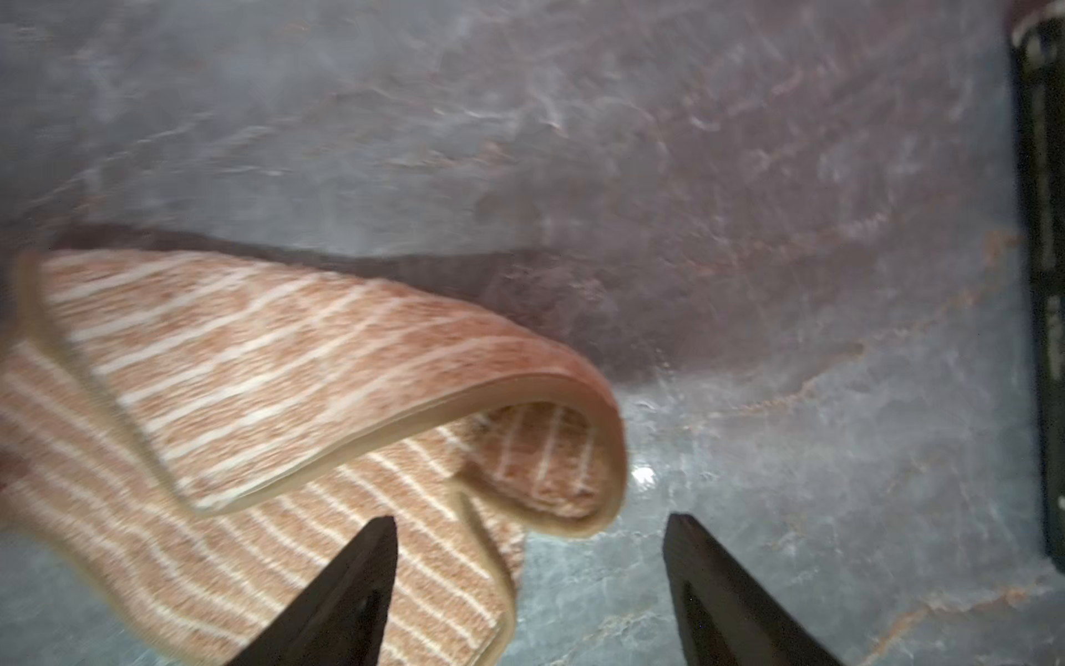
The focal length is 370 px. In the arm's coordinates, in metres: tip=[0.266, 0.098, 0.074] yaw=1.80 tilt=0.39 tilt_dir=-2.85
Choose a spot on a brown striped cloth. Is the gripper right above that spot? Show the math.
Brown striped cloth: pixel (238, 405)
Going straight down, the gripper lands at: (530, 480)
Offset right in the image ≈ -0.128 m
Offset up in the image ≈ 0.014 m
Image right, in the arm's axes = (cos(yaw), sin(yaw)) = (cos(1.80), sin(1.80)) = (-0.227, 0.974)
Image up, in the arm's axes = (-sin(yaw), cos(yaw)) = (-0.974, -0.227)
Move = offset right × image right + offset up × image up = -0.128 × (-0.227, 0.974) + 0.014 × (-0.974, -0.227) = (0.015, -0.128) m
New position = tip + move = (0.266, 0.098) + (0.015, -0.128) = (0.281, -0.030) m
Length of the move = √(0.015² + (-0.128)²) = 0.129 m
Lined up (within 0.02 m)? 0.129 ≥ 0.02, so no
